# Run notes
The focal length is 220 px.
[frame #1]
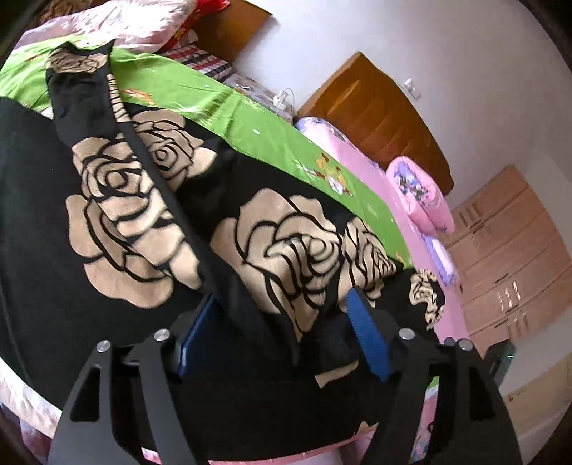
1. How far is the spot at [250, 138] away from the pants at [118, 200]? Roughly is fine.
~26 cm
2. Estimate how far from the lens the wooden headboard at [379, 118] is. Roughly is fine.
It's 134 cm away.
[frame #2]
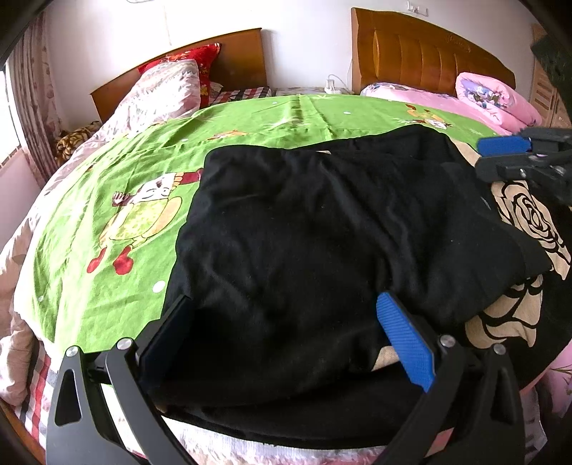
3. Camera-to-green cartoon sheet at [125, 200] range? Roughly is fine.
That's 21 cm.
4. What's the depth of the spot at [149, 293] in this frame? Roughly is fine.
Around 13 cm.
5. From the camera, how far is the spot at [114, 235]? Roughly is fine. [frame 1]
Estimated at 11 cm.
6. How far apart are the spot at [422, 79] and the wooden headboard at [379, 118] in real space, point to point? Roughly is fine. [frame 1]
They're about 58 cm apart.
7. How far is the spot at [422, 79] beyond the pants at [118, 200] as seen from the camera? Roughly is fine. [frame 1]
The spot at [422, 79] is 105 cm farther back.
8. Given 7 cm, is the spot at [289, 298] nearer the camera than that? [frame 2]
no
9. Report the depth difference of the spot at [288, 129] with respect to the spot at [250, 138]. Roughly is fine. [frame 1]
The gap is 13 cm.
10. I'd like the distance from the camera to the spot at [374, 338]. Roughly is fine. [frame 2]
I'd say 9 cm.
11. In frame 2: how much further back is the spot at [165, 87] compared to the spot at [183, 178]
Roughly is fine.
Something like 62 cm.
